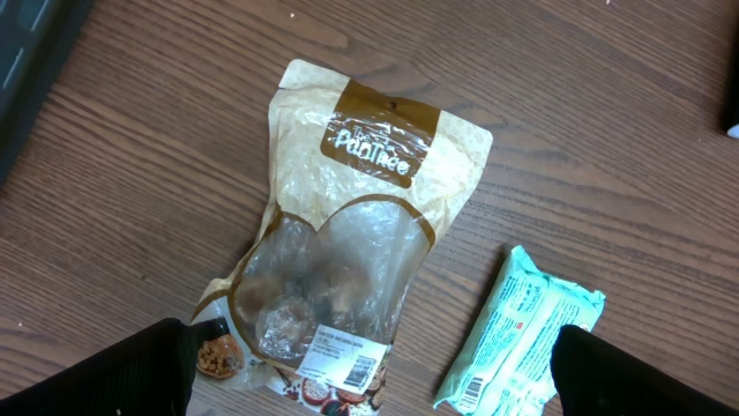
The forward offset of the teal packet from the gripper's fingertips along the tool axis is 110 mm.
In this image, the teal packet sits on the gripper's right.
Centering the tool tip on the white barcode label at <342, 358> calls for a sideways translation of 17 mm to the left.
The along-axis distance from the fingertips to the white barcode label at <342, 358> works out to 99 mm.
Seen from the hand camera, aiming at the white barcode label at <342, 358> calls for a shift down.
